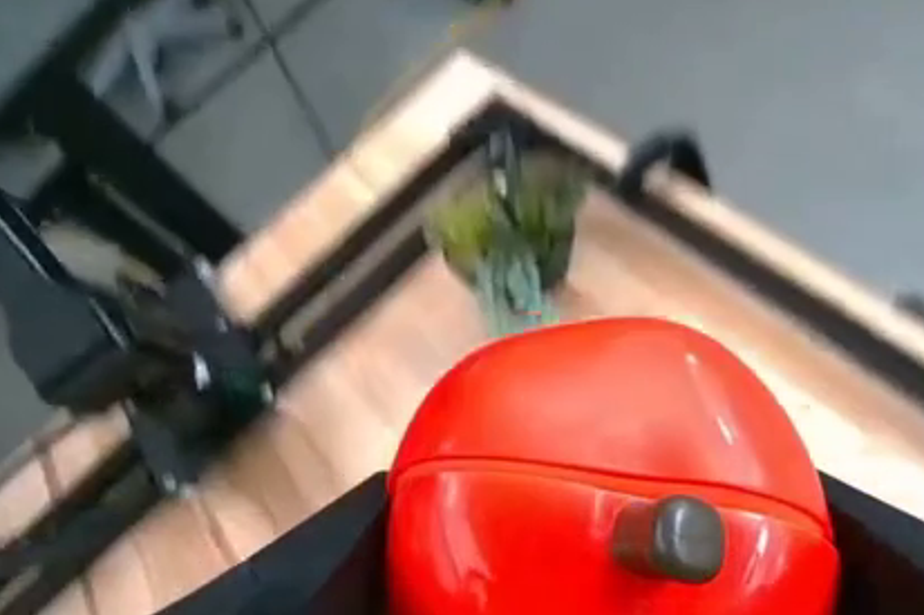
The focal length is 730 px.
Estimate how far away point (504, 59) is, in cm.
214.6
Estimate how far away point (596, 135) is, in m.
0.61
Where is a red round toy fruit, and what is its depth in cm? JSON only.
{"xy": [616, 555], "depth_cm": 7.4}
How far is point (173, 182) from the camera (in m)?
0.99
